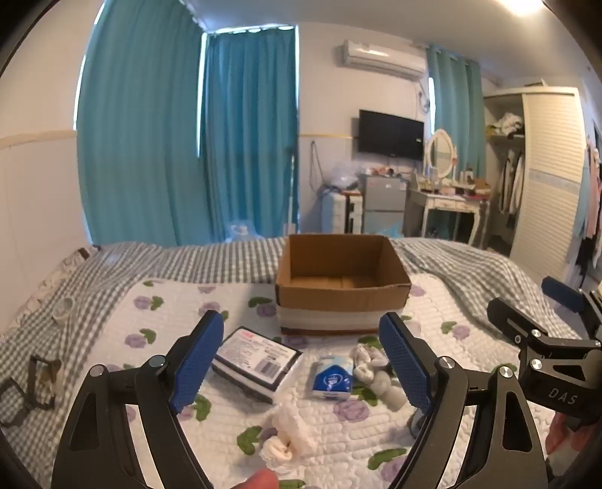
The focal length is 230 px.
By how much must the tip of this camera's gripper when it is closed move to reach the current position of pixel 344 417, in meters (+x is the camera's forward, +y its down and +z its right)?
(0.118, 0.184, 0.062)

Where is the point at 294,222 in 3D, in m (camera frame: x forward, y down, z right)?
(2.315, -0.303, -0.041)

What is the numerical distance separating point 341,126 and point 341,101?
0.261 m

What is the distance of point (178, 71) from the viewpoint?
3.927 feet

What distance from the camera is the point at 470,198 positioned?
1799mm

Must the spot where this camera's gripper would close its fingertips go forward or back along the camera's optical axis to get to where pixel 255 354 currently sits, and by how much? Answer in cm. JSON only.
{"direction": "forward", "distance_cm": 16.7}

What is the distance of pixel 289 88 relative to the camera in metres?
1.864

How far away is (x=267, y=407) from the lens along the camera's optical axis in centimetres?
27.0

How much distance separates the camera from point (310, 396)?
11.25 inches

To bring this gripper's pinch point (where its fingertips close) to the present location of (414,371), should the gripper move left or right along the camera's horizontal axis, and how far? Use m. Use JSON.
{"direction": "right", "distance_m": 0.047}

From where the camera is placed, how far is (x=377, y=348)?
36.1 cm

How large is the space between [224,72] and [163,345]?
244.5 cm

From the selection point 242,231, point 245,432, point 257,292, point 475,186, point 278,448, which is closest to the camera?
point 278,448

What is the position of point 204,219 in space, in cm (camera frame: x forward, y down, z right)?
(210.3, -32.2, -90.8)

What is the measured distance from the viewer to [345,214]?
187.8 centimetres

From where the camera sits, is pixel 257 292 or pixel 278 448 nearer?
pixel 278 448

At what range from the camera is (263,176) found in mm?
2167

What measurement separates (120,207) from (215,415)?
1.135 meters

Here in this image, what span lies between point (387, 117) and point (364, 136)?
33.0 centimetres

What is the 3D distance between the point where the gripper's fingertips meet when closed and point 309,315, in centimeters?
24.5

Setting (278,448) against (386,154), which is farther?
(386,154)

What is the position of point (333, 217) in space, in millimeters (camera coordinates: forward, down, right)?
(1885, -290, 291)

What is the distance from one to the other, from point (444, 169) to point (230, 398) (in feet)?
8.745

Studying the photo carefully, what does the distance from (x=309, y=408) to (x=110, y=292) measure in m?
0.468

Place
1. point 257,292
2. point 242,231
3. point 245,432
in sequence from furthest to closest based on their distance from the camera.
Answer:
point 242,231
point 257,292
point 245,432

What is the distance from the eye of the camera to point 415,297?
1.555ft

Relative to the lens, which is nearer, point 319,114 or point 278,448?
point 278,448
